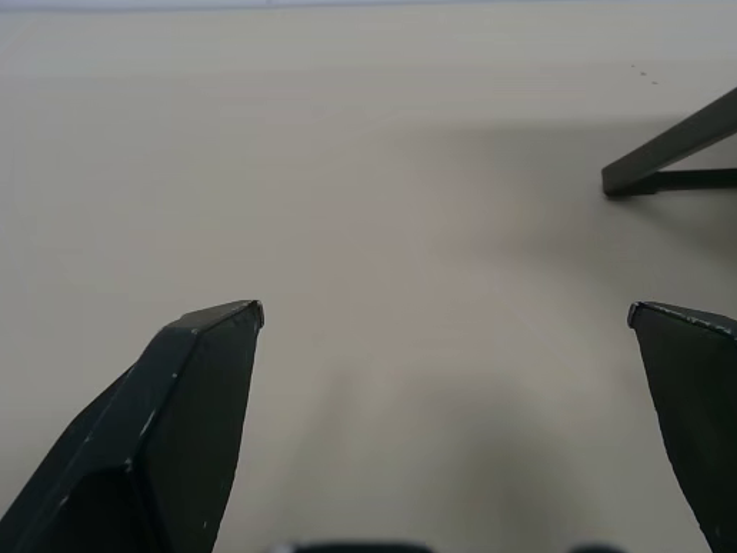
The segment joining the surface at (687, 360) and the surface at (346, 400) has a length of 8.6 cm.
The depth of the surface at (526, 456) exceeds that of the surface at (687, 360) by 4.4 cm.
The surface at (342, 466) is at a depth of 13.0 cm.
